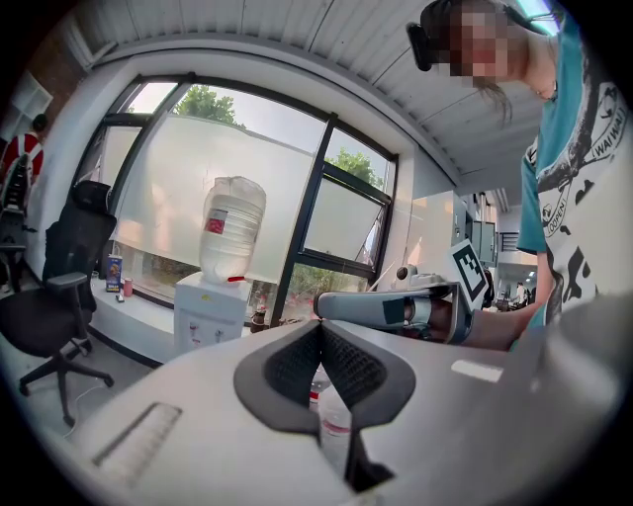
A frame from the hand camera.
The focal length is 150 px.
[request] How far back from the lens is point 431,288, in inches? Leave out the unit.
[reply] 4.8
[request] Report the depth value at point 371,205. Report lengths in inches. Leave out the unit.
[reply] 59.5
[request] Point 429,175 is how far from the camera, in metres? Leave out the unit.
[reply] 1.445
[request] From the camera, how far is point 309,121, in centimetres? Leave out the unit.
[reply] 123.0
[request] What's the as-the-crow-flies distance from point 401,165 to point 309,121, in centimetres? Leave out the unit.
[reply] 114.2
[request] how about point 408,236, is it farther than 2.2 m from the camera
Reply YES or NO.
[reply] NO.
